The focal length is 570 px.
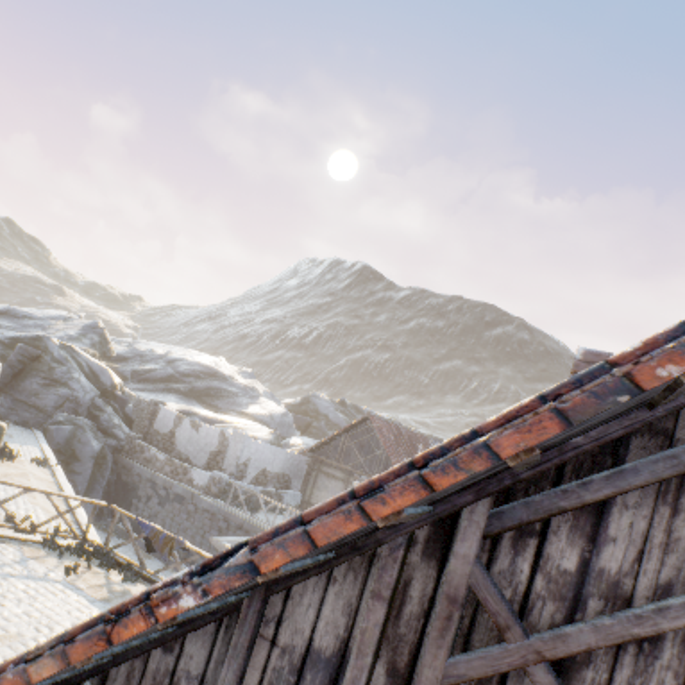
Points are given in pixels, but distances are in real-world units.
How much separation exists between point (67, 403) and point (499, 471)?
2950 cm

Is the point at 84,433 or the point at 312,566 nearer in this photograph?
the point at 312,566

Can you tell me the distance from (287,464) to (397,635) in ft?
90.2

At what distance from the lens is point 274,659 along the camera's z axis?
2472mm

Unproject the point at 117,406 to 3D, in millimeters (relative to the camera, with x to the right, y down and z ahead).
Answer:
(-12690, 3681, 30446)

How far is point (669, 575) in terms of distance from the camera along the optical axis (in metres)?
2.16

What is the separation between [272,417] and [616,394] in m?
40.5

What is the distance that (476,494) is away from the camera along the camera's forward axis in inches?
93.0

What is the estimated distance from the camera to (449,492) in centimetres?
215

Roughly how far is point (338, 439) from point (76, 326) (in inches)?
783

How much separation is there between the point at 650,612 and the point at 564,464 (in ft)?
1.79

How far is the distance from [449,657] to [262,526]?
73.0ft

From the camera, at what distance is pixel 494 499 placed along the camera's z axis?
2.37 meters

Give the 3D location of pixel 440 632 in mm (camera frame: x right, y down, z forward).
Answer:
(364, 1133, 2284)

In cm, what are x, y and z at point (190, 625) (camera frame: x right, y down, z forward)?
(-72, 133, 258)

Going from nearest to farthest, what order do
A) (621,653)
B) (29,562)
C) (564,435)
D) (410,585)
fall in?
(564,435) → (621,653) → (410,585) → (29,562)

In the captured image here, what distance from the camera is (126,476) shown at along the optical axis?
2759 cm

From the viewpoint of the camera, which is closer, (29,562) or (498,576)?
(498,576)

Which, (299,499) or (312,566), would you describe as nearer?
(312,566)

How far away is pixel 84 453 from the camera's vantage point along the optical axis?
26590 millimetres

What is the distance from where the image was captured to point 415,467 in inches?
73.6

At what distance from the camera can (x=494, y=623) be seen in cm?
224

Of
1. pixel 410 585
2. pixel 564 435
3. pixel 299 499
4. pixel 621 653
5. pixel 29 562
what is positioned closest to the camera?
pixel 564 435
